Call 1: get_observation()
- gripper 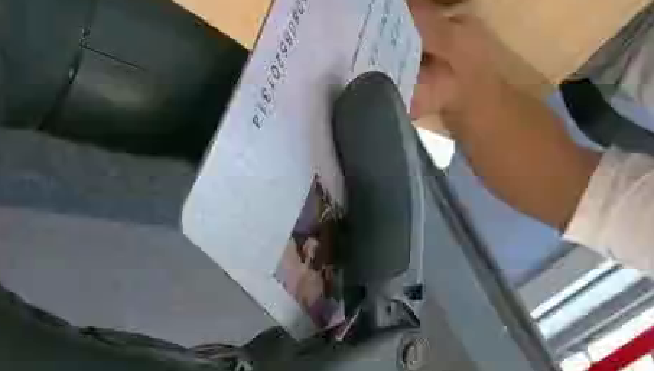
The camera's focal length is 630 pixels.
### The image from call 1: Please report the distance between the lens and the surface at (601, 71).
86.3 centimeters

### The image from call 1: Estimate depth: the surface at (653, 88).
77.8 centimeters

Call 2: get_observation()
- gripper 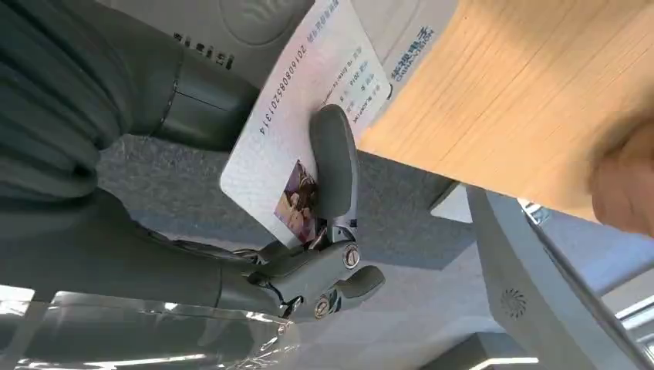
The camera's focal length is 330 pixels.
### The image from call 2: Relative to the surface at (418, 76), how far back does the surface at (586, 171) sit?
9.3 centimeters

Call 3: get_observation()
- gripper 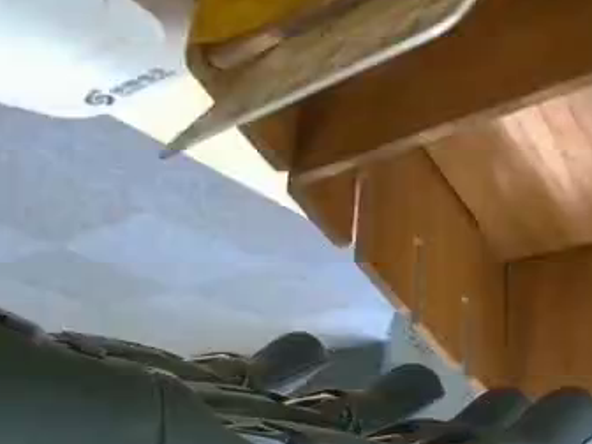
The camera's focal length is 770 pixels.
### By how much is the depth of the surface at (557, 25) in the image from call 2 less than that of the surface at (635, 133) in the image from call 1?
72.7 centimeters

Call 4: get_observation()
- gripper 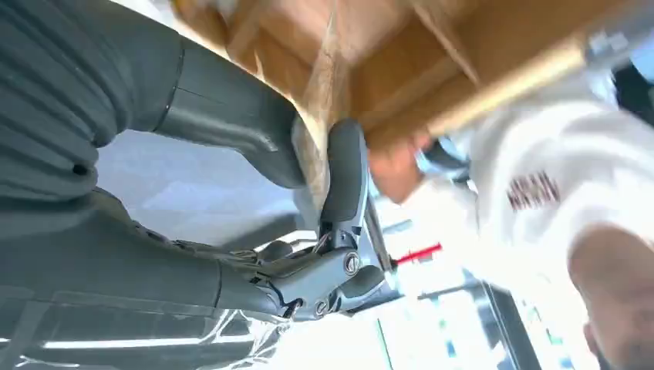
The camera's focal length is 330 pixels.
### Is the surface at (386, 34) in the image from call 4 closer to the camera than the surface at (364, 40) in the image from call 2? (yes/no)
No

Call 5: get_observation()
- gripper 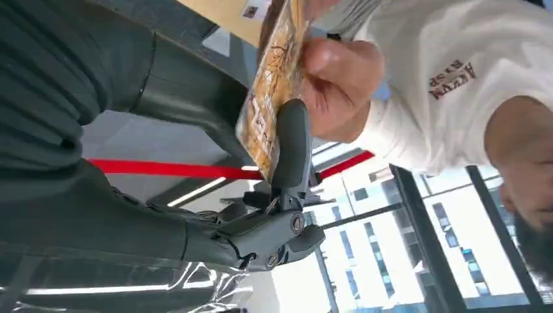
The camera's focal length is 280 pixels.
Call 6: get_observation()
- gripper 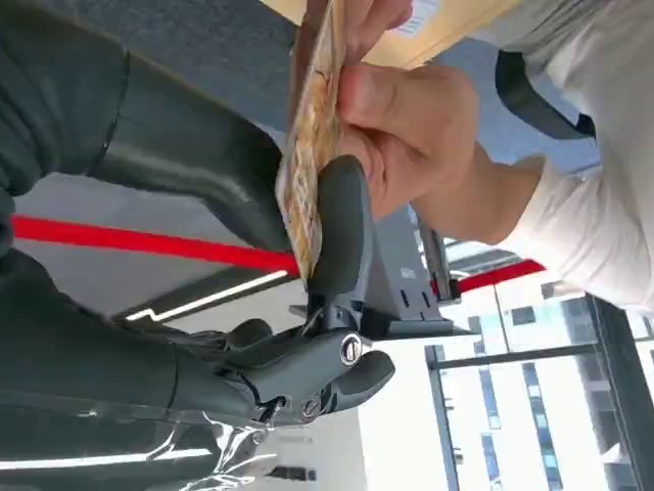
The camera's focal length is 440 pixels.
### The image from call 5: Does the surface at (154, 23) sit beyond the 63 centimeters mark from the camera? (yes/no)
Yes

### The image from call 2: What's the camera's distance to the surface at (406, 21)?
14.1 centimeters

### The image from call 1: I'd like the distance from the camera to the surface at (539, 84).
57.0 centimeters

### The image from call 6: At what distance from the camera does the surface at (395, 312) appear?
111.6 centimeters

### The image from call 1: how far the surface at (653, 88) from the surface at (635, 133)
13.3 centimeters

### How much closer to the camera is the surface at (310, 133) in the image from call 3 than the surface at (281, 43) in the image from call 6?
136.0 centimeters

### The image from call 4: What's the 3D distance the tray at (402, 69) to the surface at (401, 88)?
1.5 centimeters

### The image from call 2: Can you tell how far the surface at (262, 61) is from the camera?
14.1 centimeters

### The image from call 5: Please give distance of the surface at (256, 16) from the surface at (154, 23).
110.8 centimeters

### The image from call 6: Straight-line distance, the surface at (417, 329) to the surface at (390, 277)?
14.9 centimeters

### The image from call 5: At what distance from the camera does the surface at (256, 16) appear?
49.6 centimeters

